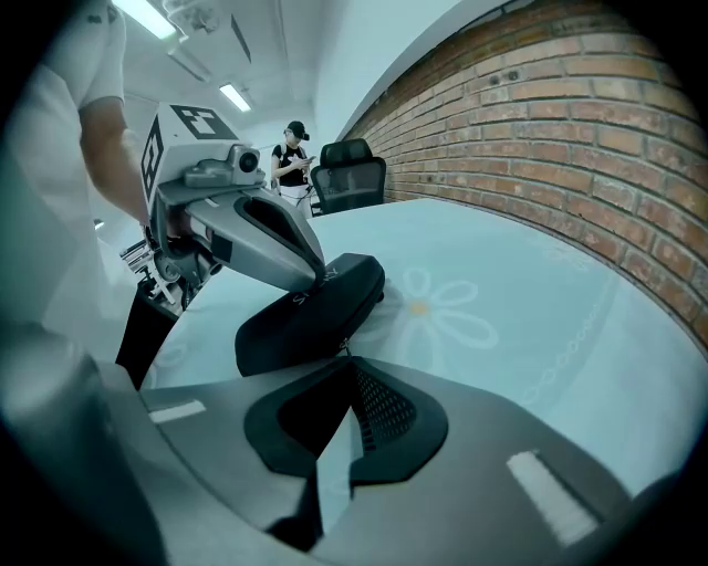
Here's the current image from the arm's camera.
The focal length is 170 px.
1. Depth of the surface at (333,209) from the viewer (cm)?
Somewhere near 110.2 cm.
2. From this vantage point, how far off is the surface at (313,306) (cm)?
The surface at (313,306) sits about 11.5 cm away.
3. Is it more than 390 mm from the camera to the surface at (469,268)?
No.
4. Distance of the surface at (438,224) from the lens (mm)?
I'd say 377 mm.
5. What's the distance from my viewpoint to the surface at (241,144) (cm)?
Somewhere near 9.9 cm.
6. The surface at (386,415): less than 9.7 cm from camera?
Yes.
